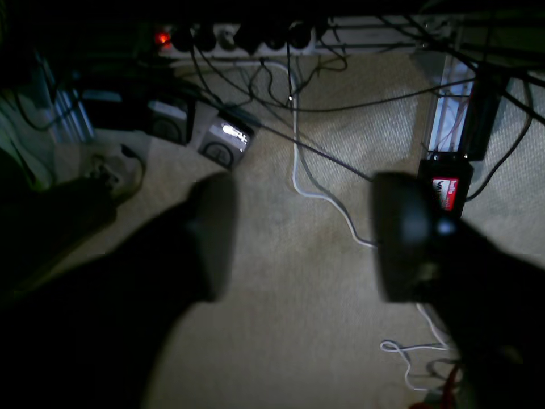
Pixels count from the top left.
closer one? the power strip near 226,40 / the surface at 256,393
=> The power strip near 226,40.
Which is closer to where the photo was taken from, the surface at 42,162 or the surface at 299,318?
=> The surface at 42,162.
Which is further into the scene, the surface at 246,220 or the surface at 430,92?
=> The surface at 246,220.
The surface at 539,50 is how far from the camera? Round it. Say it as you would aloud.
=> Twenty-five centimetres.
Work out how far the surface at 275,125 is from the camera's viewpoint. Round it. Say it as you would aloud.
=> Sixty-four centimetres.
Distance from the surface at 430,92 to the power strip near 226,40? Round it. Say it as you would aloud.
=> Thirty-seven centimetres.
